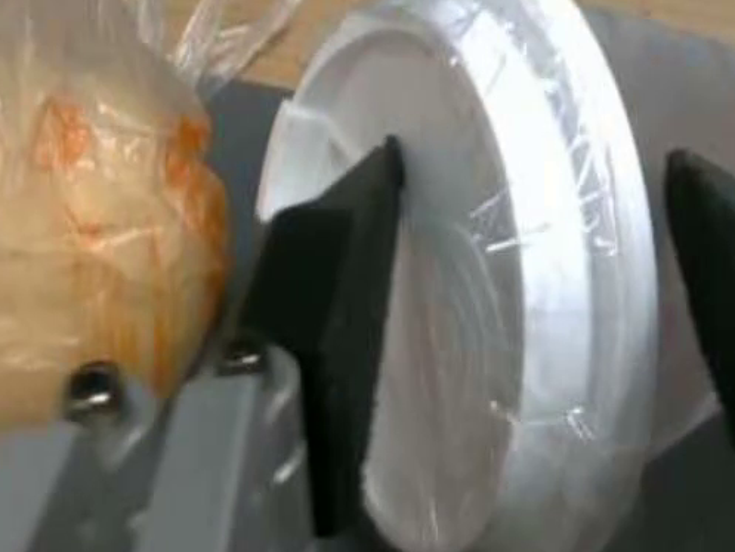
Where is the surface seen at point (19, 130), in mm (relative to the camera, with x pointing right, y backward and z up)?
(-65, -145, 21)

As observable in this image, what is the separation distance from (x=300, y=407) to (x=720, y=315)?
0.065 m

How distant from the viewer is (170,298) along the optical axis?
0.158 meters

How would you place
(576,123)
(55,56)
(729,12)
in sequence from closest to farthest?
(576,123) → (55,56) → (729,12)

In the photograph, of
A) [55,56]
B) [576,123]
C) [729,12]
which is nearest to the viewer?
[576,123]

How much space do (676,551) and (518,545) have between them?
5.9 centimetres

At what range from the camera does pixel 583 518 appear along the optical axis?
123 millimetres

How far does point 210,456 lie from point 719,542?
0.133 m

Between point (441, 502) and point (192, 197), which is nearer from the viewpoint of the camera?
point (441, 502)

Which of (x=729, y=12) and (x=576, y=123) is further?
(x=729, y=12)

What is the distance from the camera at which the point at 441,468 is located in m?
0.126

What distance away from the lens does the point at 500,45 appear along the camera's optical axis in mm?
119

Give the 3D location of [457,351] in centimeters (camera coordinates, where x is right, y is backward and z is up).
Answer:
(1.5, -12.0, -0.9)

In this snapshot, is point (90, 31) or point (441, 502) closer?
point (441, 502)

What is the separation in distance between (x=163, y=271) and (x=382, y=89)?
0.180ft

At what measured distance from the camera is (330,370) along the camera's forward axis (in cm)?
9.0

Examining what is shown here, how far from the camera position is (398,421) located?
0.447ft

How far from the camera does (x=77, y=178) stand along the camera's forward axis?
14.7 centimetres

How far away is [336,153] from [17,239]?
2.35 inches

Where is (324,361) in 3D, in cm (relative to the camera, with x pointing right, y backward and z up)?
(-0.5, -8.9, -0.8)

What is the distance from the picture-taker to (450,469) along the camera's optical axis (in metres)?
0.124

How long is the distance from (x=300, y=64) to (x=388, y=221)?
16.4cm

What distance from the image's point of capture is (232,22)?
28.8 centimetres
